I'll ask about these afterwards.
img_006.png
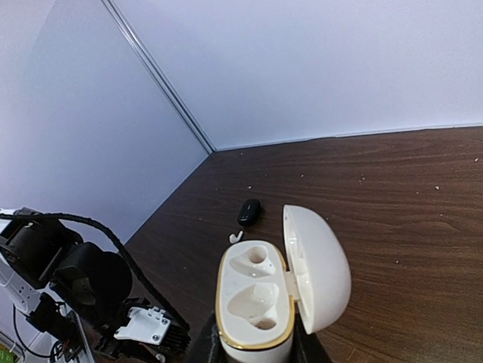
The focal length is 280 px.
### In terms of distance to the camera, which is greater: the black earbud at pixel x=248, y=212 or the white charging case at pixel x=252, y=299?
the black earbud

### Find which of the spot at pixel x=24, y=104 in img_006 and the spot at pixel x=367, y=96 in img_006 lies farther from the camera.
the spot at pixel x=24, y=104 in img_006

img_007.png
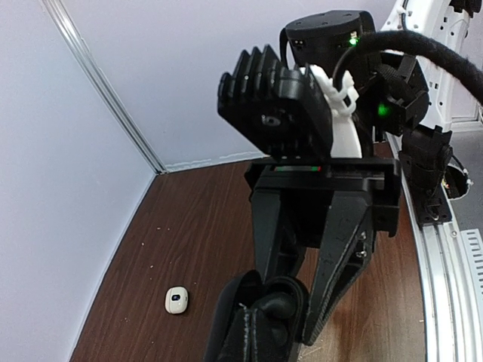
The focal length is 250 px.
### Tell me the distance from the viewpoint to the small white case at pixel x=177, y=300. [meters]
about 0.430 m

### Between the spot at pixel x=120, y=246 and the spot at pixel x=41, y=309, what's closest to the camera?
the spot at pixel x=41, y=309

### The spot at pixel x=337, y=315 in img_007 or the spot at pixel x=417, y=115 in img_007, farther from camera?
the spot at pixel x=337, y=315 in img_007

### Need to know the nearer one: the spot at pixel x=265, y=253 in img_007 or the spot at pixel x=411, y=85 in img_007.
the spot at pixel x=265, y=253 in img_007

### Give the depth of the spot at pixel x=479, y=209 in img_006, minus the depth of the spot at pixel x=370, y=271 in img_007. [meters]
-0.101 m

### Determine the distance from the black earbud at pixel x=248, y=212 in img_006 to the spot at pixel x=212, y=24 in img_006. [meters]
about 0.478 m

